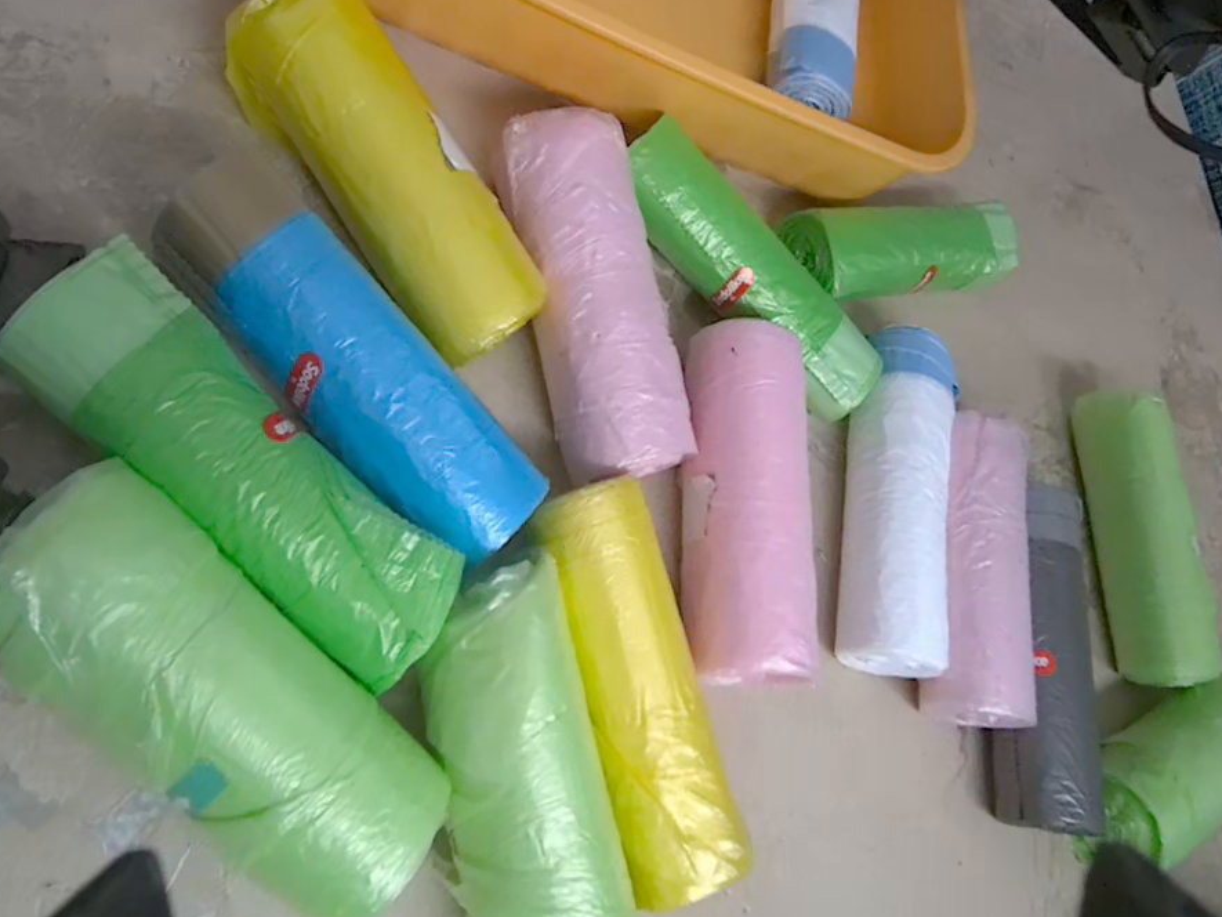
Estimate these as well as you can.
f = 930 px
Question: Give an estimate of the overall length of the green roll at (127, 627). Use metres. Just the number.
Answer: 0.132

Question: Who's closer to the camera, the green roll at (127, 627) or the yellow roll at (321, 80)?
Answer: green roll

